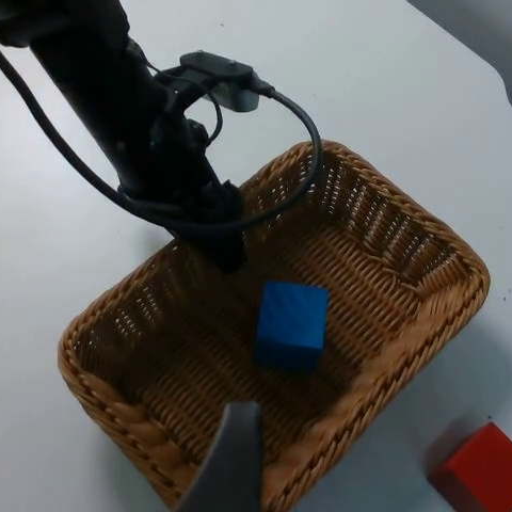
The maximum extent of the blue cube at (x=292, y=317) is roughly 7 cm.
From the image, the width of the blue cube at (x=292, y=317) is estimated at 5 cm.
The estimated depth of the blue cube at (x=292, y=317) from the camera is 48 cm.
